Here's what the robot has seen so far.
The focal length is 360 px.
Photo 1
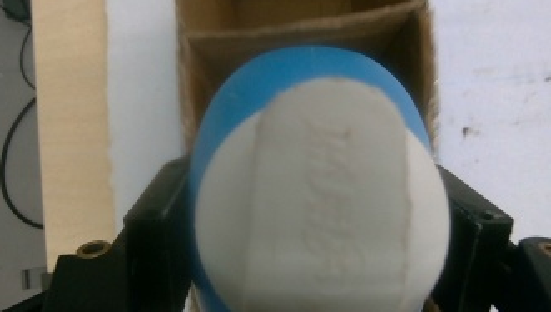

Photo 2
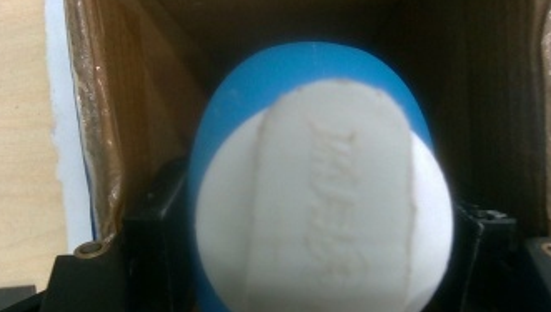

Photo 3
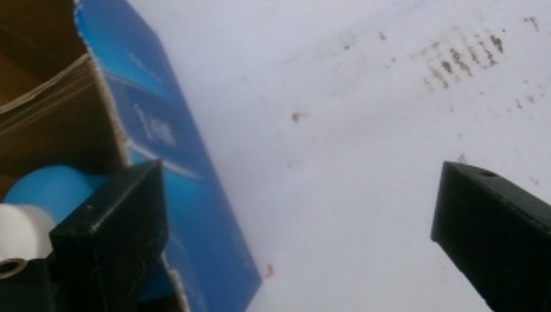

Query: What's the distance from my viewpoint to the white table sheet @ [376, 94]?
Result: The white table sheet @ [376, 94] appears at a camera distance of 315 mm.
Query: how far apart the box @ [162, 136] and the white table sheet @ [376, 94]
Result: From the box @ [162, 136] to the white table sheet @ [376, 94] it is 189 mm.
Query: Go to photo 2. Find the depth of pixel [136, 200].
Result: The range from the camera to pixel [136, 200] is 76 mm.
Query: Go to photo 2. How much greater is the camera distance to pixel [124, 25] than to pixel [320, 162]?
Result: From the viewpoint, pixel [124, 25] is farther than pixel [320, 162] by approximately 32 mm.
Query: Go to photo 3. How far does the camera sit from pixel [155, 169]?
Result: In camera coordinates, pixel [155, 169] has a depth of 93 mm.
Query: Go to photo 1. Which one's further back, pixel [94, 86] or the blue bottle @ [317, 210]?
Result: Comparing the blue bottle @ [317, 210] and pixel [94, 86], the more distant object is pixel [94, 86].
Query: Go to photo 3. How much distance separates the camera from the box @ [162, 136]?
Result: The depth of the box @ [162, 136] is 215 mm.
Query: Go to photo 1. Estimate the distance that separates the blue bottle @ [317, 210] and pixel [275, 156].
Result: A straight line from the blue bottle @ [317, 210] to pixel [275, 156] would be 12 mm long.
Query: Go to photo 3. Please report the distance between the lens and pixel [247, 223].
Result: The camera sees pixel [247, 223] at a depth of 313 mm.
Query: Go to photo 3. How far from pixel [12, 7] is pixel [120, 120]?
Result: In the real scene, pixel [120, 120] and pixel [12, 7] are separated by 157 mm, point to point.
